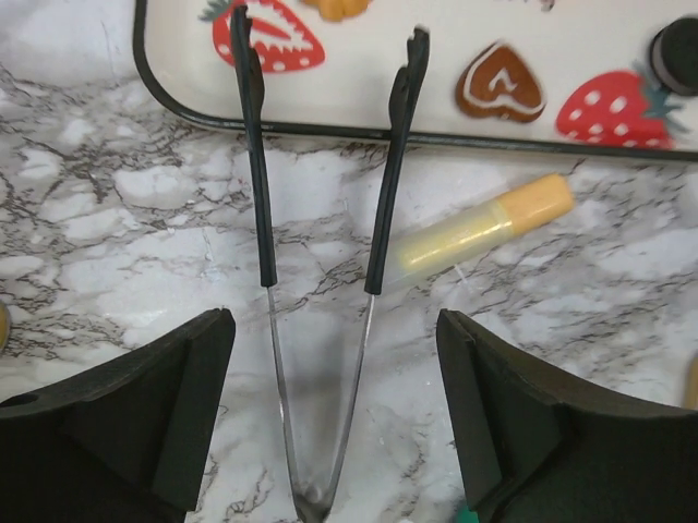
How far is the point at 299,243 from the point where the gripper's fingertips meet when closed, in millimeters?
82

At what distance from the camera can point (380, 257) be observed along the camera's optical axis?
7.79 inches

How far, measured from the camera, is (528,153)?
24.3 centimetres

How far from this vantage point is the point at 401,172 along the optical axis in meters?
0.233

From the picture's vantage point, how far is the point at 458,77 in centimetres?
23.9

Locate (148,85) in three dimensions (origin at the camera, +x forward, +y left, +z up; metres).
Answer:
(0.202, 0.097, 0.087)

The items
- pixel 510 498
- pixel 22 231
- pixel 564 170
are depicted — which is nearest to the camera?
pixel 510 498

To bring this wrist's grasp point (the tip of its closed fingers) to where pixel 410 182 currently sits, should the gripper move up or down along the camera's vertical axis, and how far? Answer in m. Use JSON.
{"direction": "up", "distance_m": 0.065}

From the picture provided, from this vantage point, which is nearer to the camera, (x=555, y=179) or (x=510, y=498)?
(x=510, y=498)

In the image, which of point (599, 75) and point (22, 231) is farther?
point (599, 75)

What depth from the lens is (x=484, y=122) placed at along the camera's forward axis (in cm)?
23.7

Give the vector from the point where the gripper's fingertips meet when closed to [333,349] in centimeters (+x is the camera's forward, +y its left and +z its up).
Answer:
(7.0, 0.3, -2.3)

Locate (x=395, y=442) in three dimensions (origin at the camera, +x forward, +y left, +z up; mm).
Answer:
(218, -22, -90)

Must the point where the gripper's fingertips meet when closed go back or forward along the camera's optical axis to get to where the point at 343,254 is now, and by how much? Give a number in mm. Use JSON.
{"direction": "forward", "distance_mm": 76}

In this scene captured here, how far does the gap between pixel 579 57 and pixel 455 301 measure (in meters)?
0.165

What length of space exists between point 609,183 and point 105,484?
27.5cm

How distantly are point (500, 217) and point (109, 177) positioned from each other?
7.85 inches

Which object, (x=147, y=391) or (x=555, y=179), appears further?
(x=555, y=179)

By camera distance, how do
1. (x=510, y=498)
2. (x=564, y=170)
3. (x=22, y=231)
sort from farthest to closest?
1. (x=564, y=170)
2. (x=22, y=231)
3. (x=510, y=498)

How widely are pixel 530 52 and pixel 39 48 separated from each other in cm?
26.6

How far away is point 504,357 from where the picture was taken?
9.8cm

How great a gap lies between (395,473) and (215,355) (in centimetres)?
13.2

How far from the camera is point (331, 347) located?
0.219m

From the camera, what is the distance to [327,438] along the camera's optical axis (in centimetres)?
21.4

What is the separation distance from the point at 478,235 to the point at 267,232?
0.345 ft

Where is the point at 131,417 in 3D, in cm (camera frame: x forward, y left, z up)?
(8.2, 4.3, -2.9)

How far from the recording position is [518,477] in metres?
0.079
